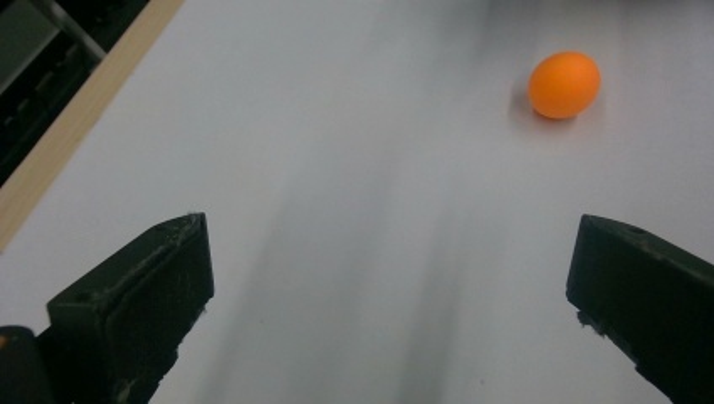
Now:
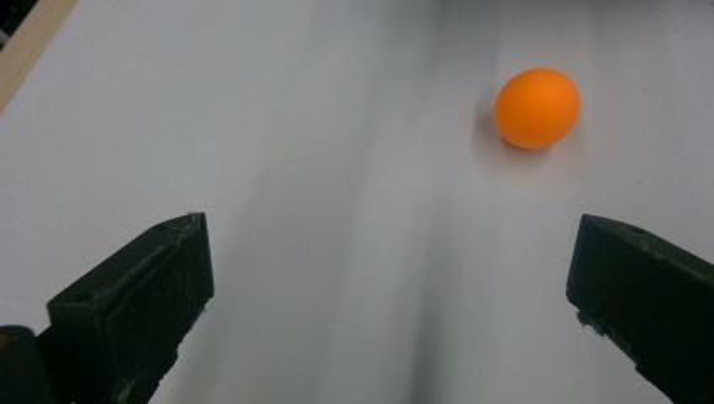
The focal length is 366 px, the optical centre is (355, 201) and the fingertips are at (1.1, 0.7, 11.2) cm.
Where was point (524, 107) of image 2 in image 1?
[552, 83]
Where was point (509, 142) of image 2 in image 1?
[539, 113]
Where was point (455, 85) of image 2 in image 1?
[495, 69]
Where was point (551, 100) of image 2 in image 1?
[575, 76]
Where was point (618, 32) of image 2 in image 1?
[642, 27]
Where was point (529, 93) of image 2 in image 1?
[557, 71]
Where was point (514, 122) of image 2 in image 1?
[544, 96]
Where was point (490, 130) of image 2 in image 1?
[524, 103]
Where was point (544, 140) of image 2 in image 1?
[569, 111]
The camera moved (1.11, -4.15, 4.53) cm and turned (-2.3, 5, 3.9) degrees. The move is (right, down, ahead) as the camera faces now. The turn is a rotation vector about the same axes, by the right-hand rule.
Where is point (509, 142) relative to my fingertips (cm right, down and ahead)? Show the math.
In image 1: (539, 113)
Lens distortion: small
With the camera's turn undone = (539, 113) rotated by (2.3, -5, -3.9) degrees = (496, 90)
Disparity in y = 90 − 142 = -52 px
Pixels from centre = 90 − 201 = -111 px
Depth = (focal length × move down − pixels from centre × move ahead) / disparity = (366 × (-4.15) − (-111) × 4.53) / (-52) = (-1518.9 − (-502.83)) / (-52) = -1016.07 / (-52) = 19.5 cm
Right of the camera = (x − centre x) × depth / focal length = (509 − 355) × 19.5 / 366 = 8.2 cm
Down from the camera = (y − centre y) × depth / focal length = (142 − 201) × 19.5 / 366 = -3.1 cm
From the fingertips = (right, down, depth) − fingertips = (8.2, -3.1, 19.5) − (1.1, 0.7, 11.2) = (7.1, -3.8, 8.3) cm
Between the fingers? no
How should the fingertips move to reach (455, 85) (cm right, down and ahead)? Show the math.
In image 1: (495, 69)
Lens distortion: small
With the camera's turn undone = (495, 69) rotated by (2.3, -5, -3.9) degrees = (452, 48)
Disparity in y = 48 − 85 = -37 px
Pixels from centre = 48 − 201 = -153 px
Depth = (focal length × move down − pixels from centre × move ahead) / disparity = (366 × (-4.15) − (-153) × 4.53) / (-37) = (-1518.9 − (-693.09)) / (-37) = -825.81 / (-37) = 22.3 cm
Right of the camera = (x − centre x) × depth / focal length = (455 − 355) × 22.3 / 366 = 6.1 cm
Down from the camera = (y − centre y) × depth / focal length = (85 − 201) × 22.3 / 366 = -7.1 cm
From the fingertips = (right, down, depth) − fingertips = (6.1, -7.1, 22.3) − (1.1, 0.7, 11.2) = (5.0, -7.8, 11.1) cm
Between the fingers? no
